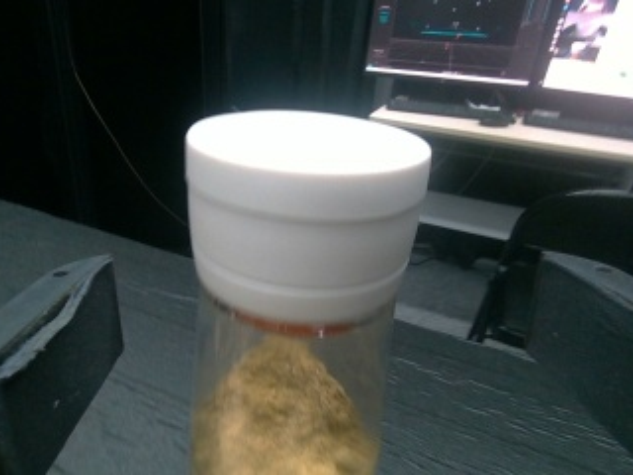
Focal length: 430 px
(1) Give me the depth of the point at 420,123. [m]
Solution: Depth: 1.814 m.
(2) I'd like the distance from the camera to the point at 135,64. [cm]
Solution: The point at 135,64 sits about 137.8 cm away.
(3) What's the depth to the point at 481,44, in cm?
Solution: The depth is 195.5 cm.
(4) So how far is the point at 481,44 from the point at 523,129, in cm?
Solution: About 43.9 cm apart.
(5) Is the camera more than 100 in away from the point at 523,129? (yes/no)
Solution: No
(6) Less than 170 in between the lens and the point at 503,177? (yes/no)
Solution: Yes
